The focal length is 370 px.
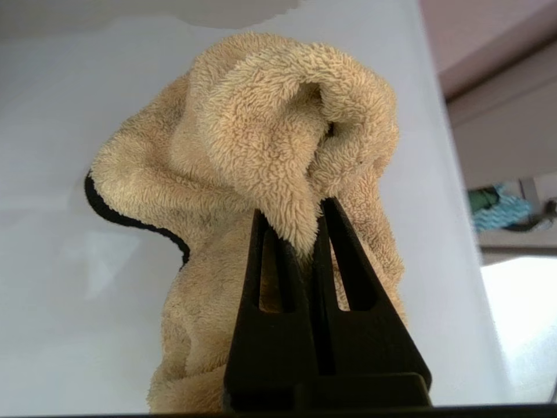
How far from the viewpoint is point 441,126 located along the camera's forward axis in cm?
25.2

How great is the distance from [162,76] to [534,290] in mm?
1219

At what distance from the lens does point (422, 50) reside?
10.13 inches

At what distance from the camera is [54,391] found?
0.547ft

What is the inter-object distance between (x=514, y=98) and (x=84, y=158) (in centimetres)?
58.0

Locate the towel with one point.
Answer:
(246, 146)

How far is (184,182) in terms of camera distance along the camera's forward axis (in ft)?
0.424

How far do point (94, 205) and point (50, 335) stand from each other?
6.5 centimetres

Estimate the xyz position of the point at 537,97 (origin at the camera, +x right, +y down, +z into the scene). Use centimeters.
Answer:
(35.1, -15.2, 50.7)

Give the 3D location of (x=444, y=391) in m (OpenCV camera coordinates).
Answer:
(0.098, 0.108, 0.220)

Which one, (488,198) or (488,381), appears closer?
(488,381)

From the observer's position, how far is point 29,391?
165 mm

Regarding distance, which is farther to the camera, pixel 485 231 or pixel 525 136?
pixel 485 231

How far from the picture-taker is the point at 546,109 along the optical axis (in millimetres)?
501

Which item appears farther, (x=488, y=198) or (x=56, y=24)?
(x=488, y=198)

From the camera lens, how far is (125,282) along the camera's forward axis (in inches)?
7.21

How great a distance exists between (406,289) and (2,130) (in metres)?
0.238

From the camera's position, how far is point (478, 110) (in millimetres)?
606
